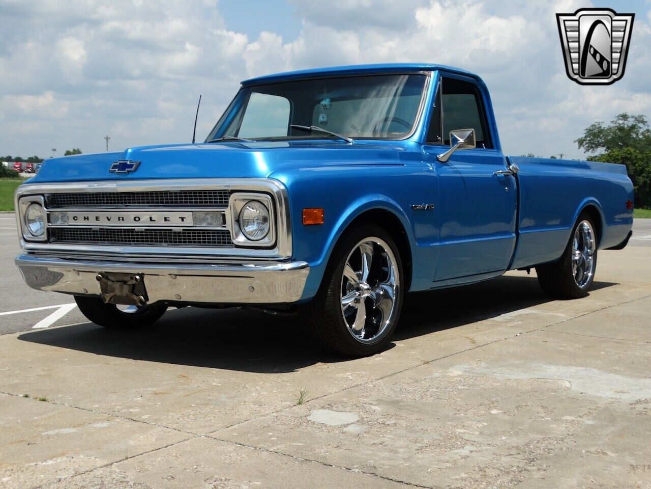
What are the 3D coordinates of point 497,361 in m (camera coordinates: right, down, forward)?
(1.04, 0.71, 5.30)

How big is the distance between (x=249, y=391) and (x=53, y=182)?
6.72 ft

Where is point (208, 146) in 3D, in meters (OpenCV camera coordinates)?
(-0.70, -0.58, 5.25)

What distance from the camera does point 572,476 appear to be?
3.31 meters

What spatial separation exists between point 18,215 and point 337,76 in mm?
2455

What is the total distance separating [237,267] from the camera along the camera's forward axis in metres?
4.77

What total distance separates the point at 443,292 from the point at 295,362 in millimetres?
3770

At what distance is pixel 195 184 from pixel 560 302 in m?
4.35

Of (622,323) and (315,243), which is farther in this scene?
(622,323)

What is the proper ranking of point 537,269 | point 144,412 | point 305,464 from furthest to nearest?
point 537,269 → point 144,412 → point 305,464

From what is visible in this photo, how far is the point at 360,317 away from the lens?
17.6 feet

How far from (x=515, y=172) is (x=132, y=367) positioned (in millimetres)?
3463

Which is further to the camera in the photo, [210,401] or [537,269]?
[537,269]

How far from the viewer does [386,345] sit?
5.68m

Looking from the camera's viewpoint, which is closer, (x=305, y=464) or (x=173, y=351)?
(x=305, y=464)

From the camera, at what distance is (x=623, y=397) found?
14.7 feet

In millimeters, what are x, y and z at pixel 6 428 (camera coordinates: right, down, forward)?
(-1426, 821, 3924)

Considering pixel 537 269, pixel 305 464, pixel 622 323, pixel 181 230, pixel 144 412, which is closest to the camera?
pixel 305 464

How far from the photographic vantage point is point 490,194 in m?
6.60

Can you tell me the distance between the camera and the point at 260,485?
3.19 m

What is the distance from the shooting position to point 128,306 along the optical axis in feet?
21.5

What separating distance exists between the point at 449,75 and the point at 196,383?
10.6 feet

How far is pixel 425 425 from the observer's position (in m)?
3.96
